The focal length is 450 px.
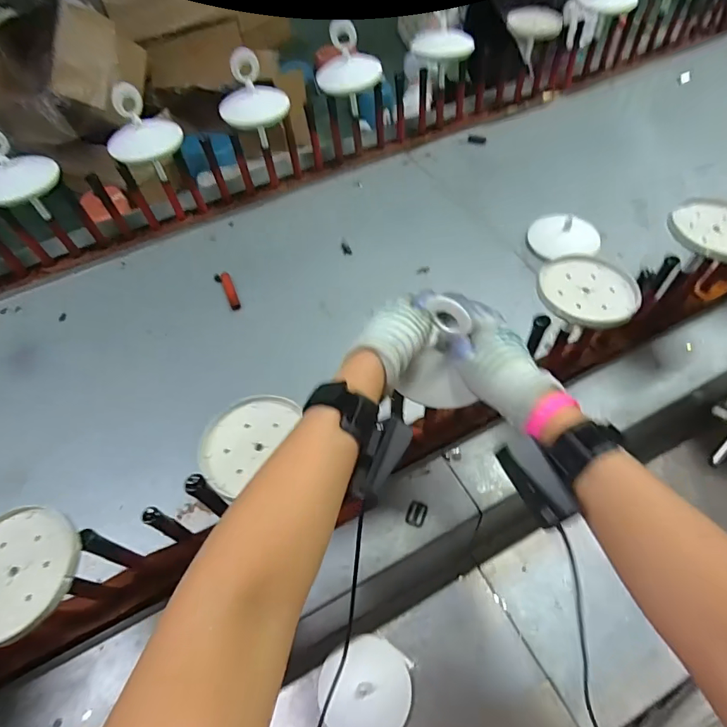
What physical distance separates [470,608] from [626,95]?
1.218m

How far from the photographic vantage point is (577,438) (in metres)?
0.359

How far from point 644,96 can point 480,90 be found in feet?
1.472

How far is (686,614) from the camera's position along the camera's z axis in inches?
11.07

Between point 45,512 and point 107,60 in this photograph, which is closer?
point 45,512

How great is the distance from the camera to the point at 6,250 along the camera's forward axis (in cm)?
81.6

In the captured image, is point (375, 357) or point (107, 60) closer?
point (375, 357)

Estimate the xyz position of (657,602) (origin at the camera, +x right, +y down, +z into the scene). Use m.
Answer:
(0.193, 0.157, 0.299)

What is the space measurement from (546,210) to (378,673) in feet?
2.799

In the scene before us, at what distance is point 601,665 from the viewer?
0.633 m

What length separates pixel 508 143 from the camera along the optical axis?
1018 mm

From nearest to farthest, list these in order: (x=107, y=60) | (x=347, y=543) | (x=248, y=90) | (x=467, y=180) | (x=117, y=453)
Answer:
(x=347, y=543)
(x=117, y=453)
(x=248, y=90)
(x=467, y=180)
(x=107, y=60)

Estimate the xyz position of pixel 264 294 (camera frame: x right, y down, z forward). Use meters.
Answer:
(-0.178, -0.125, 0.821)

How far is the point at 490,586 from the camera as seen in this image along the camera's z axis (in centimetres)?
69.3

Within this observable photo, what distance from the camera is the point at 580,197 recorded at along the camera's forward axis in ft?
2.993

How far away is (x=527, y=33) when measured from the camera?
932mm

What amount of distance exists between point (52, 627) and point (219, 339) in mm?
440

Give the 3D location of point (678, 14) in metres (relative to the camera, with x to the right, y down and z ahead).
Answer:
(0.751, -0.832, 1.087)

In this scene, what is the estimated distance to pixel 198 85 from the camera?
7.031 feet

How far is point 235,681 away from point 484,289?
69.4cm

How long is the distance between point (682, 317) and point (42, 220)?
1.089 meters

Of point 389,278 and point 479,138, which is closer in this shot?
point 389,278

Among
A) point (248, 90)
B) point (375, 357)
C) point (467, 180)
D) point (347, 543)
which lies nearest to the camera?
point (375, 357)
